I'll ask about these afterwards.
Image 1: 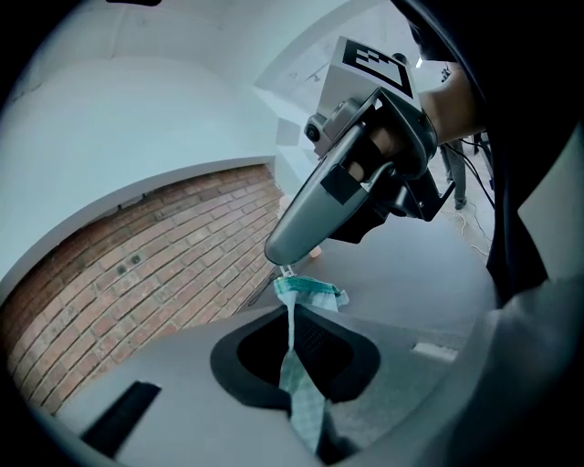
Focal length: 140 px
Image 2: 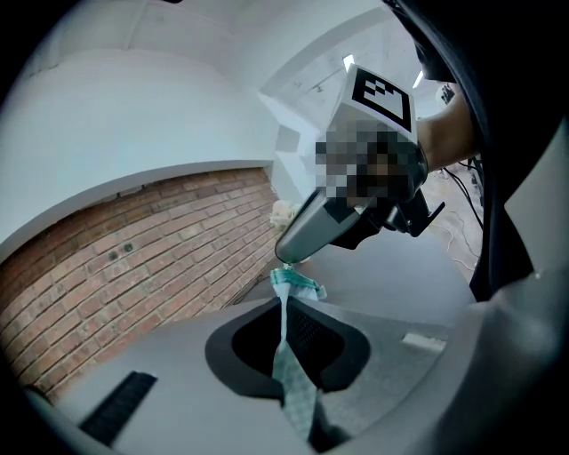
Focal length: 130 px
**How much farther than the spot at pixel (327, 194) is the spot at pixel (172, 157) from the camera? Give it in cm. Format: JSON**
{"value_cm": 36.5}

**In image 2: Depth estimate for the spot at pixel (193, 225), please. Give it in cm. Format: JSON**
{"value_cm": 58.9}

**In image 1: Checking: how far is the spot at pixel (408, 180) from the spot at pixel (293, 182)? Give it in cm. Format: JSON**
{"value_cm": 107.0}

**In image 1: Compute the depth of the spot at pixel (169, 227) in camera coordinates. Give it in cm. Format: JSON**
{"value_cm": 49.2}

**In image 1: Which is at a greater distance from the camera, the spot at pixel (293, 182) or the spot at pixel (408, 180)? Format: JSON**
{"value": "spot at pixel (293, 182)"}

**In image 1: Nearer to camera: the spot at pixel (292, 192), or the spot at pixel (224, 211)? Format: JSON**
{"value": "spot at pixel (224, 211)"}

